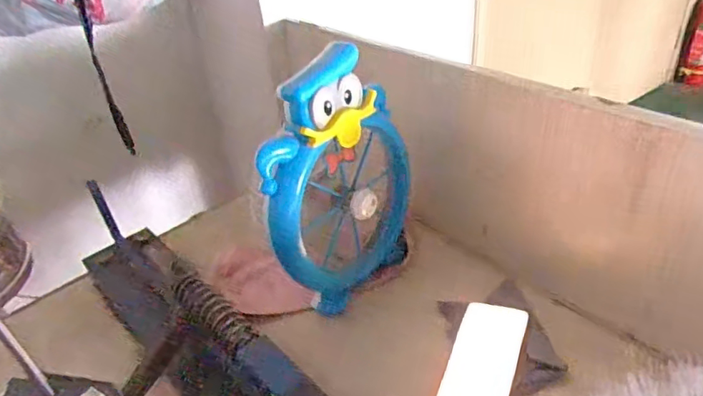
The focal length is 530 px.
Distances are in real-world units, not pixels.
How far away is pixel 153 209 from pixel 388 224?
1.962 feet

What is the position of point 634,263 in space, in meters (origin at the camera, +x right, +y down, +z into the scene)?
(0.305, 0.071, 0.556)

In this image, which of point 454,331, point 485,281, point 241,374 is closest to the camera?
point 241,374

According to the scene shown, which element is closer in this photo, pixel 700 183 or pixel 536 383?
pixel 700 183

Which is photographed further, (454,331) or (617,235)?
(454,331)

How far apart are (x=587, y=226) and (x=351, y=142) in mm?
285

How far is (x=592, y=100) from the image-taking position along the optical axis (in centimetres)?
54.3

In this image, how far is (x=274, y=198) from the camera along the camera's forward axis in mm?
593

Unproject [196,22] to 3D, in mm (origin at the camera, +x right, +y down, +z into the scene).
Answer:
(-310, -350, 1105)

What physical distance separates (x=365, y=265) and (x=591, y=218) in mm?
296

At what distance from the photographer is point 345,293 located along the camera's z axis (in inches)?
28.31

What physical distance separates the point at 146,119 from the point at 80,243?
1.127ft

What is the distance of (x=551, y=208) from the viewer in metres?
0.629

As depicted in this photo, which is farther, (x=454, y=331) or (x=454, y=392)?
(x=454, y=331)

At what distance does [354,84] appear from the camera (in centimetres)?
60.9

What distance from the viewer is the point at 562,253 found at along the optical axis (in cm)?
62.9

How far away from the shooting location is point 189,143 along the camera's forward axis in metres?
1.147

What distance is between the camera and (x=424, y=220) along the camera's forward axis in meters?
0.768

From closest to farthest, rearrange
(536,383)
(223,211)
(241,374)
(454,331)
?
(241,374) → (536,383) → (454,331) → (223,211)

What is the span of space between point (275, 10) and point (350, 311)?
1.737 ft

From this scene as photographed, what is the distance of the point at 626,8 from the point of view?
7.267 ft

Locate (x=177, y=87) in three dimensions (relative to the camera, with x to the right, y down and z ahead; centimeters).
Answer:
(-33.4, -21.1, 105.9)

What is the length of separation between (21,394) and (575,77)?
7.696 feet
